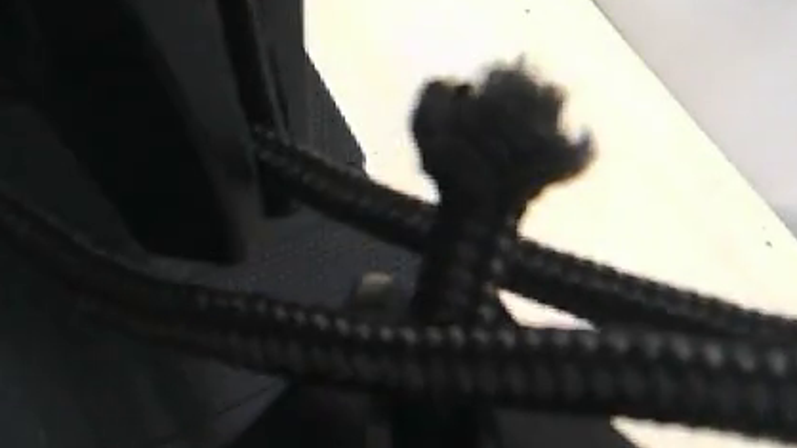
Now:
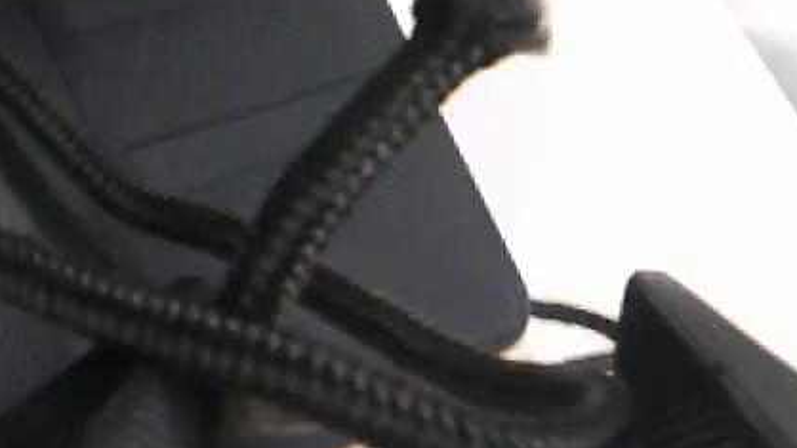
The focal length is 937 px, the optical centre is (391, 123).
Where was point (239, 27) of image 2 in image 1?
[255, 281]
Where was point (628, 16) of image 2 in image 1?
[650, 201]
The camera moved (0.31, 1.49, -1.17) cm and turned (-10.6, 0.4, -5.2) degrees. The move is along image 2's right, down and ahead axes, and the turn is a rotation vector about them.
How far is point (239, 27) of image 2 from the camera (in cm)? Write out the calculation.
Match in image 1: (255, 281)
Lens distortion: small
Without the rotation = (255, 281) rotated by (10.6, -0.4, 5.2) degrees = (244, 93)
Shift in y = 93 - 27 = 66 px
Pixels from centre = 93 - 123 = -30 px
Depth = (focal length * move down - pixels from centre * move ahead) / shift = (937 * 1.49 - (-30) * (-1.17)) / 66 = (1396.13 - 35.1) / 66 = 1361.03 / 66 = 20.6 cm
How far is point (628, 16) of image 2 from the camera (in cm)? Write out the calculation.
Match in image 1: (650, 201)
Lens distortion: small
Without the rotation = (650, 201) rotated by (10.6, -0.4, 5.2) degrees = (643, 50)
Shift in y = 50 - 16 = 34 px
Pixels from centre = 50 - 123 = -73 px
Depth = (focal length * move down - pixels from centre * move ahead) / shift = (937 * 1.49 - (-73) * (-1.17)) / 34 = (1396.13 - 85.41) / 34 = 1310.72 / 34 = 38.6 cm
